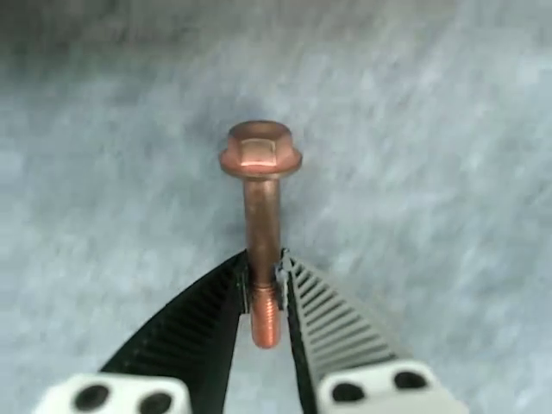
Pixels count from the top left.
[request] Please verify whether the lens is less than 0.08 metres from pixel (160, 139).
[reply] No
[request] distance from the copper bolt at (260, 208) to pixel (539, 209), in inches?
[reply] About 3.3 inches
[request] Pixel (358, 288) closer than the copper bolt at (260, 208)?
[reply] No
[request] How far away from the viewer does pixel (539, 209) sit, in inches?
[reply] About 4.6 inches
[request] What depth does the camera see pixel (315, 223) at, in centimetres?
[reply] About 12.5 centimetres
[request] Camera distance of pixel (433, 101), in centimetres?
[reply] About 10.3 centimetres
